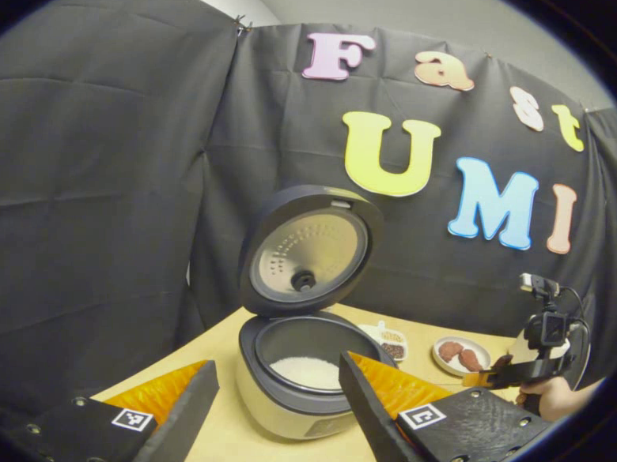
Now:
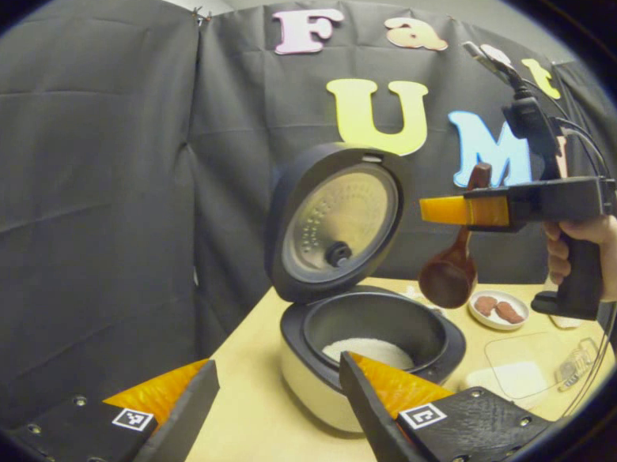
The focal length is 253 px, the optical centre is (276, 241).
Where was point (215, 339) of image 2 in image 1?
[191, 335]
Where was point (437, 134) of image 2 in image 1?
[440, 179]
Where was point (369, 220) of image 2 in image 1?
[337, 257]
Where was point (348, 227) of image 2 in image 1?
[316, 259]
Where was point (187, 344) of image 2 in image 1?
[166, 335]
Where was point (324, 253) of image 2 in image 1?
[290, 278]
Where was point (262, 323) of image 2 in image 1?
[230, 328]
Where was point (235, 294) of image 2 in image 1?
[220, 297]
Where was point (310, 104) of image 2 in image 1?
[324, 133]
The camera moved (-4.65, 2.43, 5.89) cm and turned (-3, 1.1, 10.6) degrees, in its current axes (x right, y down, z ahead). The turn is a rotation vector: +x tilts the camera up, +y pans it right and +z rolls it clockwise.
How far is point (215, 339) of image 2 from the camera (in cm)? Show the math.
Same point in image 1: (191, 335)
Lens distortion: too large to triangulate
Depth ≈ 107.7 cm
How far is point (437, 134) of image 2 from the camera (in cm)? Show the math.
Same point in image 1: (440, 179)
Lens distortion: too large to triangulate
Depth ≈ 66.1 cm
